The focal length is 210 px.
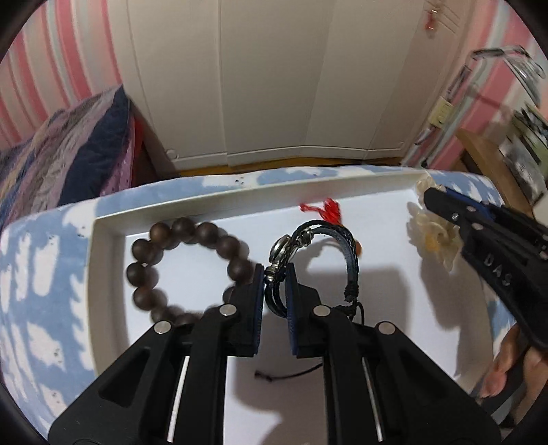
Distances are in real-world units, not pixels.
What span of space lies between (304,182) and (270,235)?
0.049m

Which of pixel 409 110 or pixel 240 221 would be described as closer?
pixel 240 221

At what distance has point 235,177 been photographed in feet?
0.622

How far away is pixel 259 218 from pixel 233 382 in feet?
0.427

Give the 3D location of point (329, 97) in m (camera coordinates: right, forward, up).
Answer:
(0.250, 0.810, 0.539)

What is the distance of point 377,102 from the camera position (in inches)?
32.84

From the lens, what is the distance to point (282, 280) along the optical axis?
0.116 meters

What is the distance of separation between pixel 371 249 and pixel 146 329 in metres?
0.195

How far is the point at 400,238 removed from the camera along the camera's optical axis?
0.591ft

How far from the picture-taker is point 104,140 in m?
0.505

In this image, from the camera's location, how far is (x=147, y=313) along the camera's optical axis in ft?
0.414

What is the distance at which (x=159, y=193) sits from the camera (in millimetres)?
171

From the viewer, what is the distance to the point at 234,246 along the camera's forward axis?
0.143 m

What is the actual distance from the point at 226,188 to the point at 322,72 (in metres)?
0.807

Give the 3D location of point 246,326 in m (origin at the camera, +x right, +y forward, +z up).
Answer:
(-0.010, 0.072, -0.040)

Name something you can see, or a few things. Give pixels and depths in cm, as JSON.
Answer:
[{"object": "white tray", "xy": [110, 224], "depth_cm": 13.2}]

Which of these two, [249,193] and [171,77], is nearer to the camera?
[249,193]

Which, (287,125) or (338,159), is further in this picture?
(338,159)
